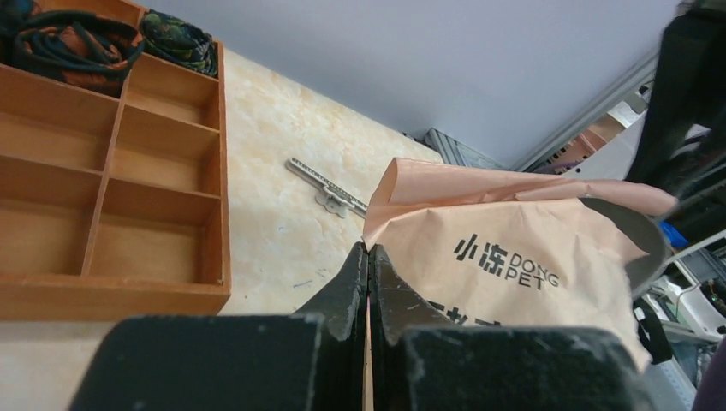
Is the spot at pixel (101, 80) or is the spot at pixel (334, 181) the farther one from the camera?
the spot at pixel (334, 181)
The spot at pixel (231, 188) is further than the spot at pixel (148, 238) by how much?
about 89 millimetres
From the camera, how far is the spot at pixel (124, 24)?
about 329 millimetres
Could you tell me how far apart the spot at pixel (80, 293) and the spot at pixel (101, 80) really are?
about 183 millimetres
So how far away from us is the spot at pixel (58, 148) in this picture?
about 299 millimetres
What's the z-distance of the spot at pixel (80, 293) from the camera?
about 217 millimetres
